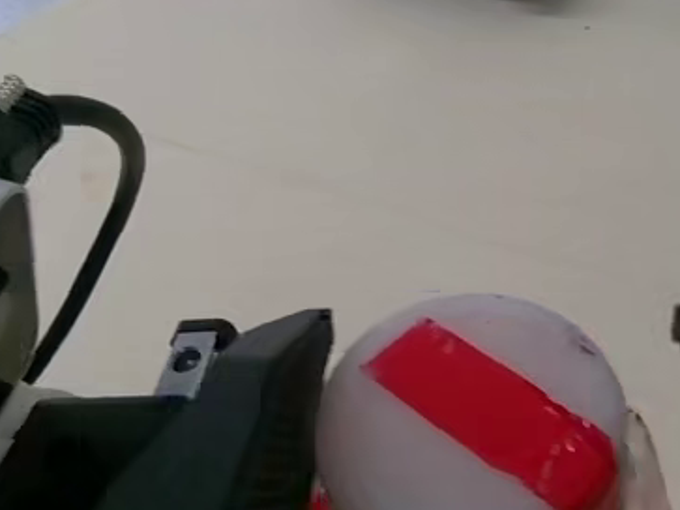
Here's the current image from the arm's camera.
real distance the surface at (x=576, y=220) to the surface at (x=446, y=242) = 6.9 centimetres
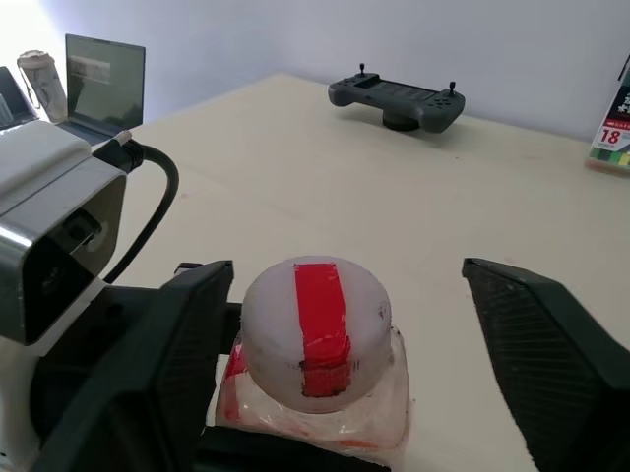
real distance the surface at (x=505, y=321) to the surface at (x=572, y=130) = 59.6 centimetres
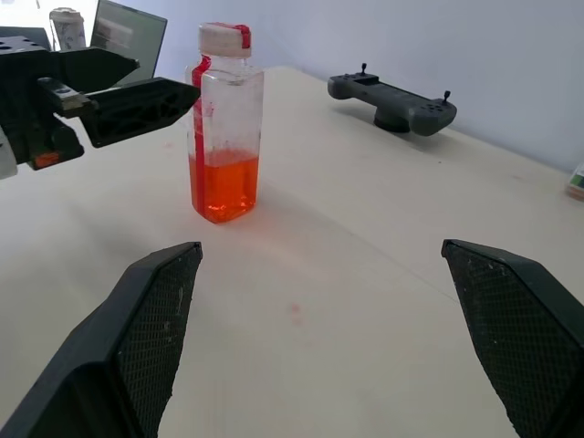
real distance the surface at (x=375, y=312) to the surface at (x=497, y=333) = 18.5 centimetres
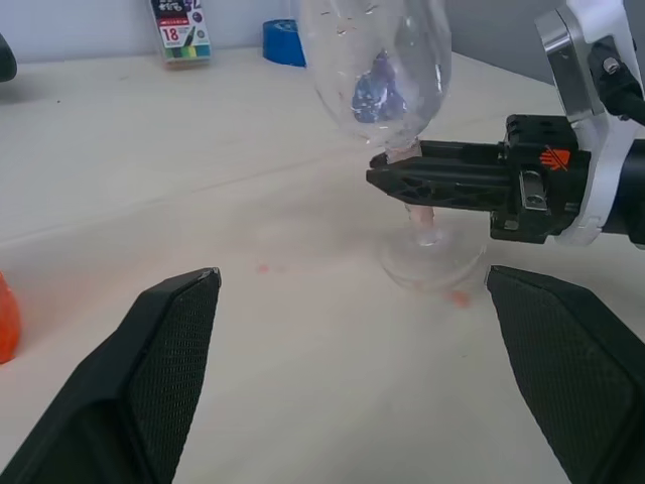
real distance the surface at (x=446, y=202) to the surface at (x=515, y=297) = 13.0 centimetres
